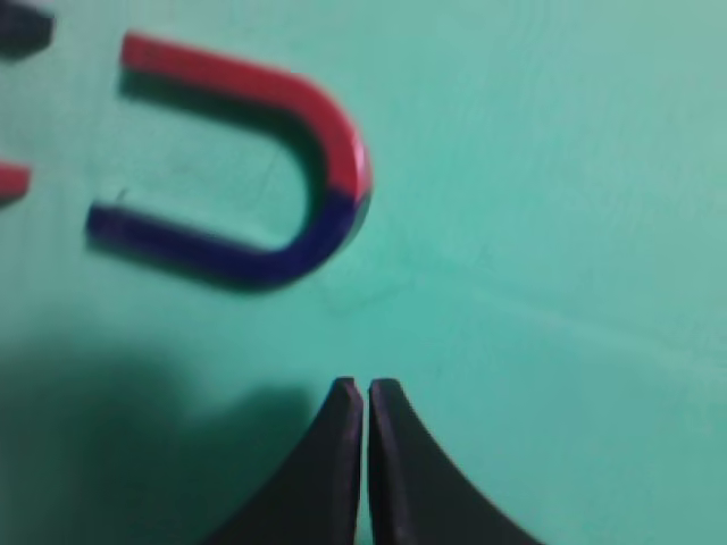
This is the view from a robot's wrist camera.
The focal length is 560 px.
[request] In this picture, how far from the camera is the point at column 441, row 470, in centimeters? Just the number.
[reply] 8.1
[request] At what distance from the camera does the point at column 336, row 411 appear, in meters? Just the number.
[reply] 0.097
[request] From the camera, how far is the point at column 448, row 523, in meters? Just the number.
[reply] 0.067
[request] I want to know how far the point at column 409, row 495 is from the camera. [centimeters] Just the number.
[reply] 7.3
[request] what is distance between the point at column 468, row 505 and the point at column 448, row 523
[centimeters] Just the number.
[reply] 0.6
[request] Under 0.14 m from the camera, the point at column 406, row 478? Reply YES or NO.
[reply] YES
